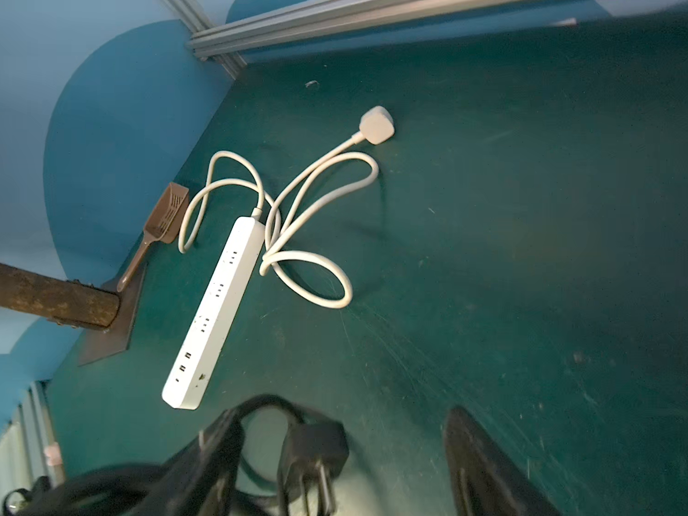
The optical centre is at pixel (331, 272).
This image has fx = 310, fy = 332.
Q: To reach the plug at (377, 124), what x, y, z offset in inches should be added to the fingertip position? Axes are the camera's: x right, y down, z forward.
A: (1.9, -7.6, 10.3)
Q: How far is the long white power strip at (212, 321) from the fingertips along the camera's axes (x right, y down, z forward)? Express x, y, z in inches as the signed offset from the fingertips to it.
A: (-5.9, 0.8, 10.9)
